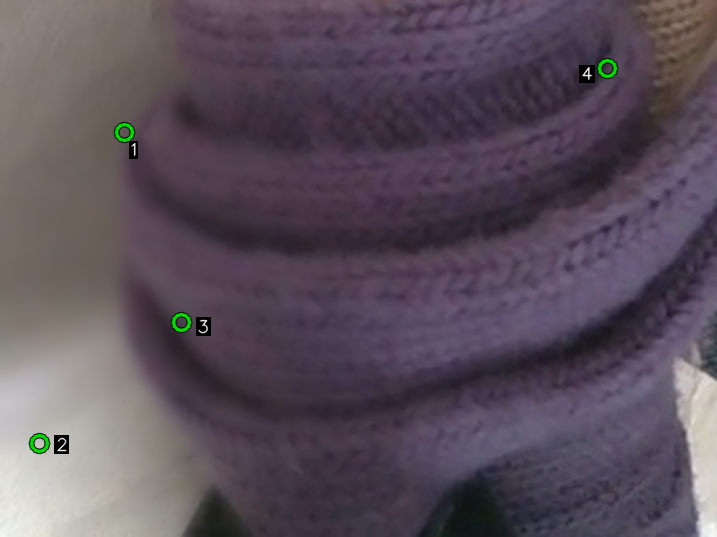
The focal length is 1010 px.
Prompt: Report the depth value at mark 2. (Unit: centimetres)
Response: about 11 cm

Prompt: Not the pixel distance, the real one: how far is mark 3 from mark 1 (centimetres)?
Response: about 3 cm

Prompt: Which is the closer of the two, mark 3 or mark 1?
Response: mark 3

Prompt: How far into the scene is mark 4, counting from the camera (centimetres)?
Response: about 7 cm

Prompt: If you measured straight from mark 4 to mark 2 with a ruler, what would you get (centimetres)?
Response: about 7 cm

